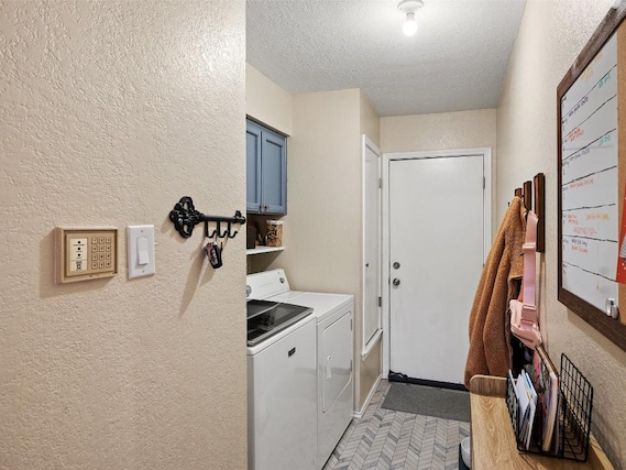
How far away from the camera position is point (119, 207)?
91 cm

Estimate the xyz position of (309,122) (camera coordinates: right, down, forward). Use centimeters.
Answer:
(-2, -84, 288)

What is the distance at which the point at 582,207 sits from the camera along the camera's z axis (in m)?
0.92

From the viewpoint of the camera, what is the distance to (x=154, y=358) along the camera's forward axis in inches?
39.6

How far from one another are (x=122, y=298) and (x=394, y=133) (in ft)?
9.77

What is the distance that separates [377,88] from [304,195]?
936mm

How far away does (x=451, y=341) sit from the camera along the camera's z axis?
131 inches

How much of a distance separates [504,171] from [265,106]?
1.68 meters

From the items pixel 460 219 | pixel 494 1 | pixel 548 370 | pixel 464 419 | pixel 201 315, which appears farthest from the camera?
pixel 460 219

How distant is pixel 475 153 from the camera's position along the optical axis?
3210 millimetres

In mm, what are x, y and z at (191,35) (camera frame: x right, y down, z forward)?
(-348, -574, 1126)

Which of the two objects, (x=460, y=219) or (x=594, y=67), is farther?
(x=460, y=219)

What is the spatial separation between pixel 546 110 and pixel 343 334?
1720 millimetres

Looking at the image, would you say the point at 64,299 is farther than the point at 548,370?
No

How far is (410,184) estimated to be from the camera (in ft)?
11.2

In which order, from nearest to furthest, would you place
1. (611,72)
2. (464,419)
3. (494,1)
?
(611,72)
(494,1)
(464,419)

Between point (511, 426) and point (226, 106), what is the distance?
1.34 meters

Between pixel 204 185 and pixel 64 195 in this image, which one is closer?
pixel 64 195

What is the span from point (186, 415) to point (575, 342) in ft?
3.64

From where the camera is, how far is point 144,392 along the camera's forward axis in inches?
38.5

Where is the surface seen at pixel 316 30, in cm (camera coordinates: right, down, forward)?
(2, -104, 196)

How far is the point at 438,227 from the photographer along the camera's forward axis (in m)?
3.33

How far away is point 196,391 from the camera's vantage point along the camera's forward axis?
1.16 meters
